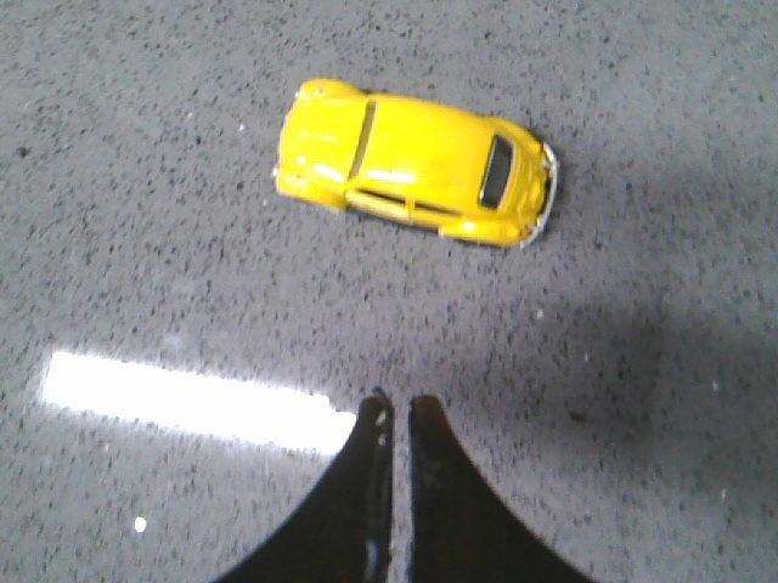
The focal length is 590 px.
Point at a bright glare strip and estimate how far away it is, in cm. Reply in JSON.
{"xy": [185, 401], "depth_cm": 24.5}
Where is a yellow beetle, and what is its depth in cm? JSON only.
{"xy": [471, 176], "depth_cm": 20.5}
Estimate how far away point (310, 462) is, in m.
0.238
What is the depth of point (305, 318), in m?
0.243
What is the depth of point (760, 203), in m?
0.232
